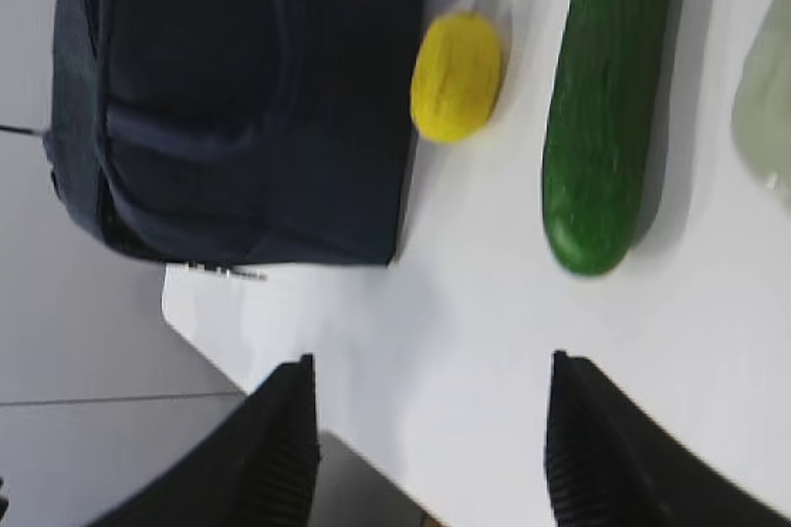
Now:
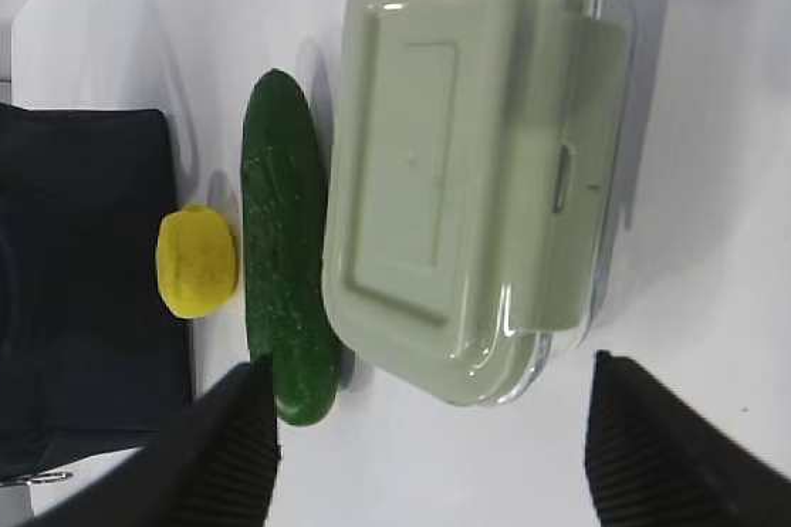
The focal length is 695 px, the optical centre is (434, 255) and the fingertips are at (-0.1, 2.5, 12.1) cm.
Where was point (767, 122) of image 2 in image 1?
out of view
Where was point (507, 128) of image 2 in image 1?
out of view
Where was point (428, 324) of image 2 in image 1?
out of view
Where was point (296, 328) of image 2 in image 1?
[611, 166]
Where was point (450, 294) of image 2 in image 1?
out of view
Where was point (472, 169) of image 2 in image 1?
out of view
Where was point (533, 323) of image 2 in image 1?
out of view
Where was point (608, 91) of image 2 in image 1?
out of view
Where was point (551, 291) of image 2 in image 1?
out of view
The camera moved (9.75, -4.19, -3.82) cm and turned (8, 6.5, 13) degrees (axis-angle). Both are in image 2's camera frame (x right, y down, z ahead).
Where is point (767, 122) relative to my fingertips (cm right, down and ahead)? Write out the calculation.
In image 1: out of view, so can't triangulate
Estimated depth ~ 19.0 cm
Right of the camera = (x - centre x) * depth / focal length = (767 - 434) * 19.0 / 695 = 9.1 cm
Down from the camera = (y - centre y) * depth / focal length = (122 - 255) * 19.0 / 695 = -3.6 cm
From the fingertips = (right, down, depth) - fingertips = (9.1, -3.6, 19.0) - (-0.1, 2.5, 12.1) = (9.2, -6.1, 6.9) cm
Between the fingers? no
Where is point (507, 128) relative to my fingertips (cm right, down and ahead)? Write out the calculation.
In image 1: out of view, so can't triangulate
Estimated depth ~ 18.6 cm
Right of the camera = (x - centre x) * depth / focal length = (507 - 434) * 18.6 / 695 = 2.0 cm
Down from the camera = (y - centre y) * depth / focal length = (128 - 255) * 18.6 / 695 = -3.4 cm
From the fingertips = (right, down, depth) - fingertips = (2.0, -3.4, 18.6) - (-0.1, 2.5, 12.1) = (2.1, -5.9, 6.5) cm
Between the fingers? no
